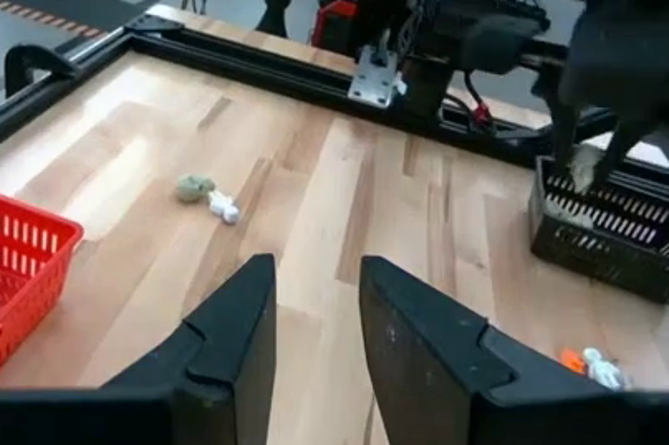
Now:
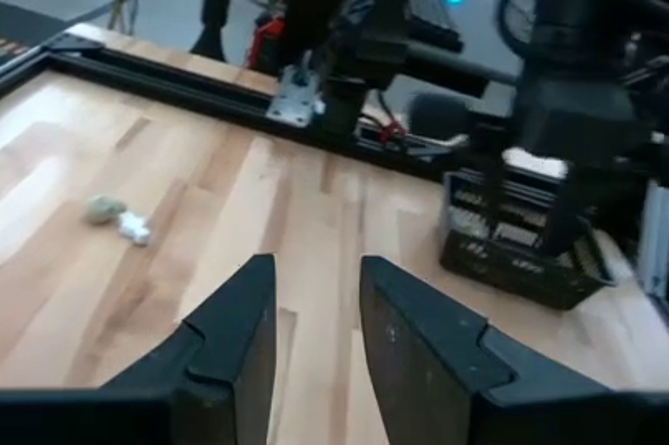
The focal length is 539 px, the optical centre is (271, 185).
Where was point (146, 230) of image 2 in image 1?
[235, 209]
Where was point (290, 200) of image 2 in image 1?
[374, 182]
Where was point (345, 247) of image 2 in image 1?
[431, 231]
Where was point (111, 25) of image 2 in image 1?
[184, 5]
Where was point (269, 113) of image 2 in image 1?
[349, 93]
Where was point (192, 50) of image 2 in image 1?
[259, 30]
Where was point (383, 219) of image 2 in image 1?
[469, 204]
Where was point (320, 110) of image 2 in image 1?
[402, 90]
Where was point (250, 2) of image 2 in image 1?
out of view
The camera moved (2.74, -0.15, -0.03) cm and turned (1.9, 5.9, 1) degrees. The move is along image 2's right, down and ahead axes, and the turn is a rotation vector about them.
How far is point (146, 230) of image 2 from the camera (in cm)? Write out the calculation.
In image 1: (235, 209)
Lens distortion: small
Corrected for the turn = (235, 209) rotated by (-1.9, -5.9, -1) degrees = (179, 228)
Disparity in x = 179 - 146 = 33 px
Pixels from centre = 179 - 271 = -92 px
Depth = (focal length * move right - pixels from centre * move ahead) / disparity = (539 * 2.74 - (-92) * (-0.03)) / 33 = (1476.86 - 2.76) / 33 = 1474.1 / 33 = 44.7 cm
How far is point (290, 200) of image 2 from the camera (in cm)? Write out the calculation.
In image 1: (374, 182)
Lens distortion: small
Corrected for the turn = (374, 182) rotated by (-1.9, -5.9, -1) degrees = (317, 199)
Disparity in x = 317 - 290 = 27 px
Pixels from centre = 317 - 271 = 46 px
Depth = (focal length * move right - pixels from centre * move ahead) / disparity = (539 * 2.74 - 46 * (-0.03)) / 27 = (1476.86 - (-1.38)) / 27 = 1478.24 / 27 = 54.7 cm
